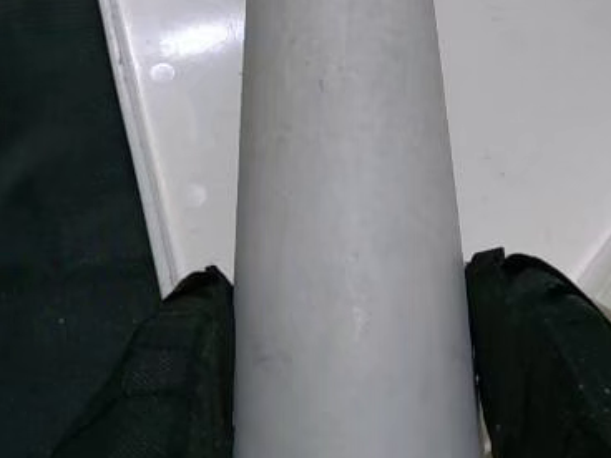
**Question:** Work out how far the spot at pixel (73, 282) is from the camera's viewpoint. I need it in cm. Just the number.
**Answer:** 16.8

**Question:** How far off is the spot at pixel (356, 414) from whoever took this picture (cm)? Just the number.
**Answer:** 8.2

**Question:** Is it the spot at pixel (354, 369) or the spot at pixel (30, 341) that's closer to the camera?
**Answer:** spot at pixel (354, 369)

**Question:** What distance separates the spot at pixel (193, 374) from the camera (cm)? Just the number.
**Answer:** 7.7

